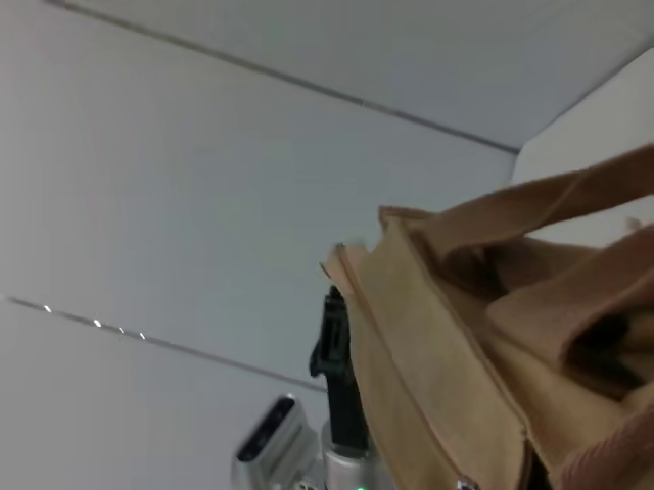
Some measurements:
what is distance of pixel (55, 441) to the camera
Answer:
Close to 79.9 centimeters.
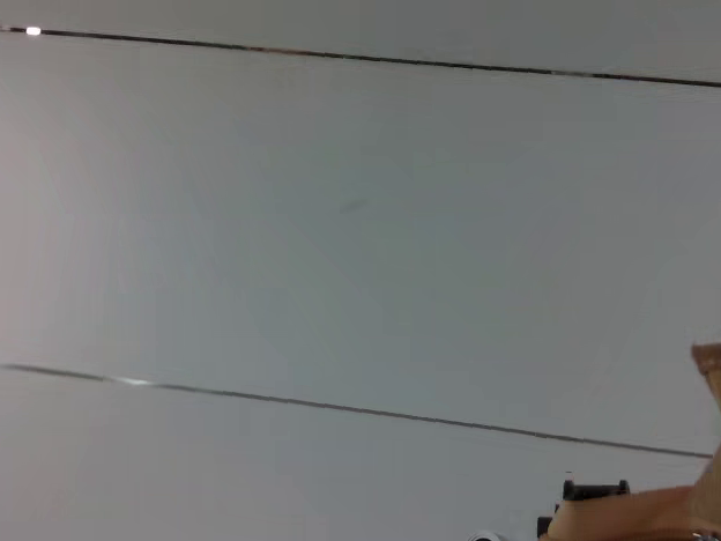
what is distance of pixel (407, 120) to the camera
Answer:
Close to 80.9 centimeters.
